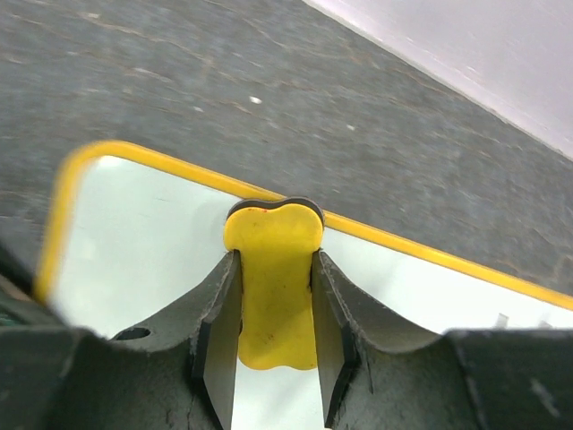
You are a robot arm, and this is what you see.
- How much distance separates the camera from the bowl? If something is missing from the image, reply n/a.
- n/a
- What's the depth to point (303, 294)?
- approximately 14.5 centimetres
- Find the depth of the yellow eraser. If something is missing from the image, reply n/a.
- approximately 14.0 centimetres
